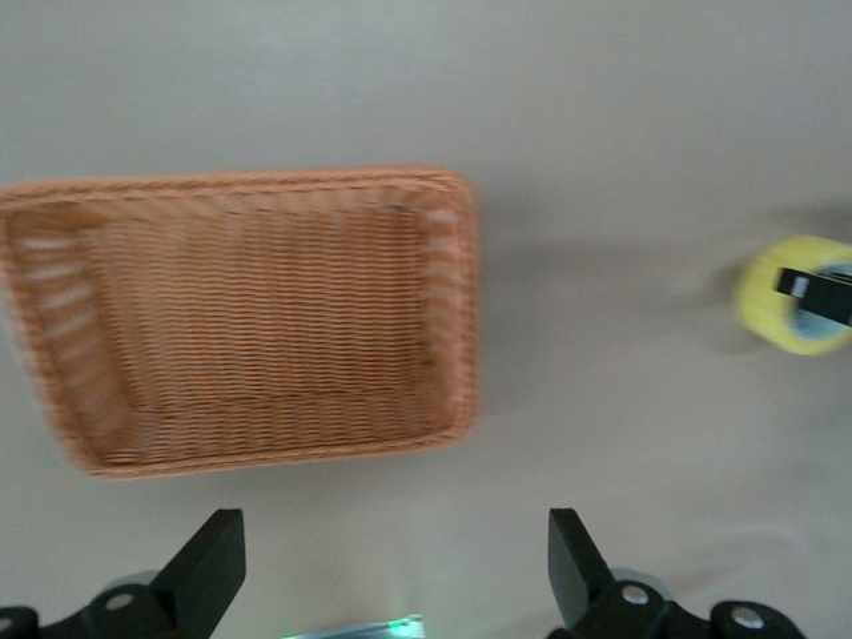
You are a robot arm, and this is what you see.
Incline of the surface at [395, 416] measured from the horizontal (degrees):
70
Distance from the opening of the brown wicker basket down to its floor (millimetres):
58
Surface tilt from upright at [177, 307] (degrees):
89
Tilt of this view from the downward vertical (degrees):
23
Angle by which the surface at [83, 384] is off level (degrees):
68
